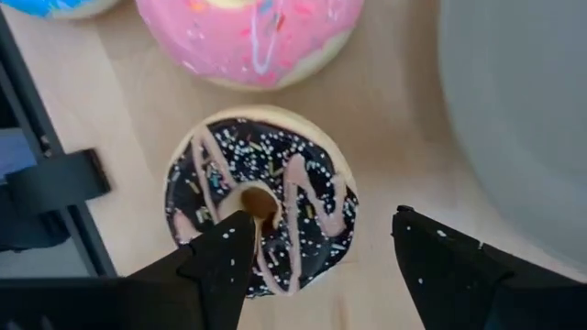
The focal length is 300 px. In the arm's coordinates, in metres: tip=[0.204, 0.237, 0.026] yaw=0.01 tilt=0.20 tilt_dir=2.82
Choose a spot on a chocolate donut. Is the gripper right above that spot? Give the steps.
Chocolate donut: pixel (261, 198)
Where the gripper would land: (322, 216)
Offset right in the image: about -0.025 m
Offset up in the image: about 0.002 m
Image right, in the arm's axes = (cos(yaw), sin(yaw)) = (cos(0.01), sin(0.01)) = (1.000, 0.010)
Image up, in the arm's axes = (-sin(yaw), cos(yaw)) = (-0.010, 1.000)
Move = offset right * image right + offset up * image up = -0.025 * (1.000, 0.010) + 0.002 * (-0.010, 1.000) = (-0.025, 0.002) m
Goal = tip + move = (0.204, 0.237) + (-0.025, 0.002) = (0.179, 0.239) m
Distance to move = sqrt((-0.025)^2 + 0.002^2) = 0.025 m
Lined up (within 0.02 m)? 0.025 >= 0.02, so no
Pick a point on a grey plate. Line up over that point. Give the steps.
Grey plate: pixel (523, 109)
Where the gripper would land: (322, 216)
Offset right in the image: about 0.072 m
Offset up in the image: about 0.037 m
Image right, in the arm's axes = (cos(yaw), sin(yaw)) = (cos(0.01), sin(0.01)) = (1.000, 0.010)
Image up, in the arm's axes = (-sin(yaw), cos(yaw)) = (-0.010, 1.000)
Move = offset right * image right + offset up * image up = 0.072 * (1.000, 0.010) + 0.037 * (-0.010, 1.000) = (0.072, 0.038) m
Goal = tip + move = (0.204, 0.237) + (0.072, 0.038) = (0.276, 0.275) m
Distance to move = sqrt(0.072^2 + 0.038^2) = 0.081 m
Lined up already (within 0.02 m)? 0.081 >= 0.02, so no
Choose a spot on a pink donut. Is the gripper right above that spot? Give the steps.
Pink donut: pixel (252, 37)
Where the gripper would land: (322, 216)
Offset right in the image: about -0.024 m
Offset up in the image: about 0.061 m
Image right, in the arm's axes = (cos(yaw), sin(yaw)) = (cos(0.01), sin(0.01)) = (1.000, 0.010)
Image up, in the arm's axes = (-sin(yaw), cos(yaw)) = (-0.010, 1.000)
Move = offset right * image right + offset up * image up = -0.024 * (1.000, 0.010) + 0.061 * (-0.010, 1.000) = (-0.025, 0.061) m
Goal = tip + move = (0.204, 0.237) + (-0.025, 0.061) = (0.179, 0.298) m
Distance to move = sqrt((-0.025)^2 + 0.061^2) = 0.066 m
Lined up (within 0.02 m)? 0.066 >= 0.02, so no
